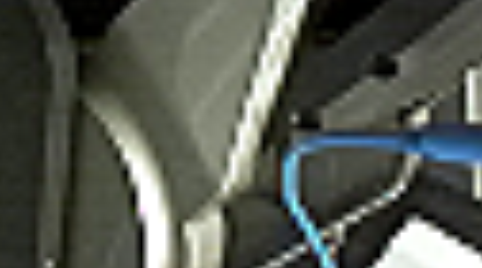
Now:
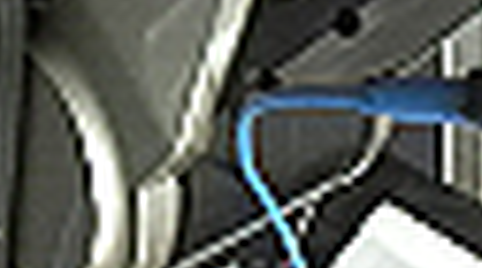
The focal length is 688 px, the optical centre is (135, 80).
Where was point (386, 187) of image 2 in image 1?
[416, 203]
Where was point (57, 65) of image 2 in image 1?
[104, 104]
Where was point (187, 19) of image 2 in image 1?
[230, 66]
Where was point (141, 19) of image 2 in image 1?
[186, 66]
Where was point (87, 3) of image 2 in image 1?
[134, 51]
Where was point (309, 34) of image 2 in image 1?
[347, 80]
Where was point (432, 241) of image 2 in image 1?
[463, 255]
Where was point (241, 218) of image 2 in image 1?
[285, 241]
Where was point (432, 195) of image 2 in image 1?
[462, 209]
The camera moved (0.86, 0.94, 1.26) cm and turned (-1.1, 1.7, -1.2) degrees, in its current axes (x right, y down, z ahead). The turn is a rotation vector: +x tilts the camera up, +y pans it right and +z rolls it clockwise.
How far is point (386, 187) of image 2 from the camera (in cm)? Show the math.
In image 1: (416, 203)
Lens distortion: small
With the camera's turn undone = (416, 203) rotated by (1.1, -1.7, 1.2) degrees = (389, 194)
Shift in y = 194 − 187 = 7 px, too small to triangulate
Depth ≈ 101.2 cm
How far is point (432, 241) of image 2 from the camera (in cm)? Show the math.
In image 1: (463, 255)
Lens distortion: small
With the camera's turn undone = (463, 255) rotated by (1.1, -1.7, 1.2) degrees = (433, 245)
Shift in y = 245 − 241 = 4 px, too small to triangulate
Depth ≈ 93.8 cm
